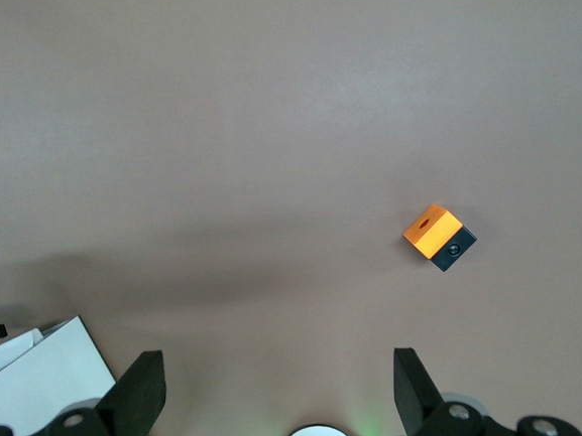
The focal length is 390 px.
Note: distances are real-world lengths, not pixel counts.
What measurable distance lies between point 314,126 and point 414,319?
1.228 feet

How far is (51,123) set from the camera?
2.120ft

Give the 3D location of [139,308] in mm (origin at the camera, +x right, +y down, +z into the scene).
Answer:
(-267, 160, 698)

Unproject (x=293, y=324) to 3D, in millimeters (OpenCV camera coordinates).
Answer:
(4, 188, 689)

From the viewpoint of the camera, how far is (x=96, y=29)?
615 mm

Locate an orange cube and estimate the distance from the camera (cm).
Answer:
[438, 238], 57.2 cm

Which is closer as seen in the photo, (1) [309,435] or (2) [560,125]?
(2) [560,125]

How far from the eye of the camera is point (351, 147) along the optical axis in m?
0.627

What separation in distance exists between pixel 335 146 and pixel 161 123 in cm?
28.3

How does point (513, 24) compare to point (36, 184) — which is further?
point (36, 184)

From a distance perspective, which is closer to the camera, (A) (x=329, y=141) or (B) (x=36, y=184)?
(A) (x=329, y=141)

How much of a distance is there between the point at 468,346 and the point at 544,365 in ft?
0.466

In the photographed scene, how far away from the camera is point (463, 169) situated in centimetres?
62.3

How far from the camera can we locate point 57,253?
0.687m

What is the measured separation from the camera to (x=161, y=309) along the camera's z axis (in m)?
0.696

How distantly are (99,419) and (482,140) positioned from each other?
0.645 metres

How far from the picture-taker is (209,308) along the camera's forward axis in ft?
2.269

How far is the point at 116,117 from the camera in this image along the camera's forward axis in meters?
0.639
